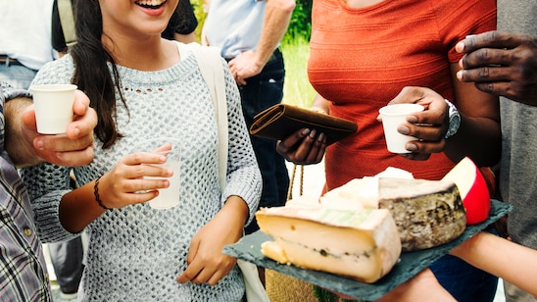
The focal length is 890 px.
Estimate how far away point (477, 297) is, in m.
1.559
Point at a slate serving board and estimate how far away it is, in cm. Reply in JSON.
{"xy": [357, 286], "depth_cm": 105.0}
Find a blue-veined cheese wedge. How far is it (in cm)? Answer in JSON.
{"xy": [332, 239], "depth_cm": 107.8}
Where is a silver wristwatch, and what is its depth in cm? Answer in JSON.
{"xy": [453, 119], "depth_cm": 138.7}
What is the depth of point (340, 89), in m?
1.581
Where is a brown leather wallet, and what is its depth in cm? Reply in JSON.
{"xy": [298, 121], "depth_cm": 149.0}
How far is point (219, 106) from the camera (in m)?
1.494
